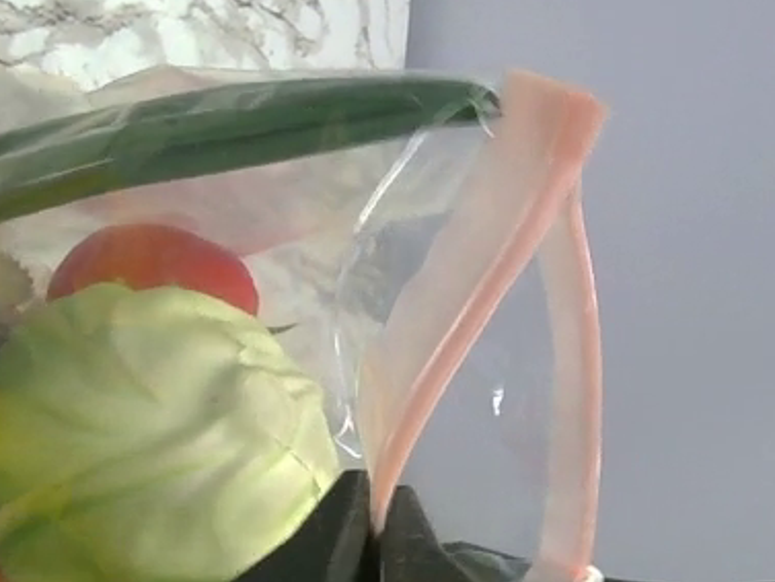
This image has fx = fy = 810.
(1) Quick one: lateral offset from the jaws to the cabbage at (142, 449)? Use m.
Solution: left by 0.053
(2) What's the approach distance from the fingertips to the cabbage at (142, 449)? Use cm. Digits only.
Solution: 2.7
